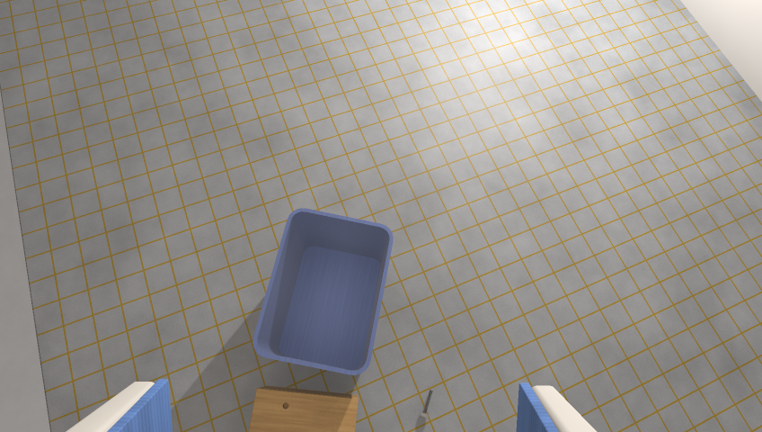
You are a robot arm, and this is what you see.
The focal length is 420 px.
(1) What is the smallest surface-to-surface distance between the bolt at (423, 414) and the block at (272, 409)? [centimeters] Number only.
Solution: 4.9
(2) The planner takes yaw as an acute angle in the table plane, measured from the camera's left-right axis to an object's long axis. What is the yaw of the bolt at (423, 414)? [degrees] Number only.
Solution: 69
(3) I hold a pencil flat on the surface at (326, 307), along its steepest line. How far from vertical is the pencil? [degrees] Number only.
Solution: 90
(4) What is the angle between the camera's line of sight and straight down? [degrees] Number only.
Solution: 20
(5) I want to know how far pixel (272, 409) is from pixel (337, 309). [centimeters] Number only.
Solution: 9.1
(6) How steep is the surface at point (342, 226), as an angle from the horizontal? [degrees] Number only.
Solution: 90
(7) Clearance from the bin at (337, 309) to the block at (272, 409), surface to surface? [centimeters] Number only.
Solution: 1.5
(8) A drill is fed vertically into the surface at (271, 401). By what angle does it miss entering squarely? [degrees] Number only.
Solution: 0
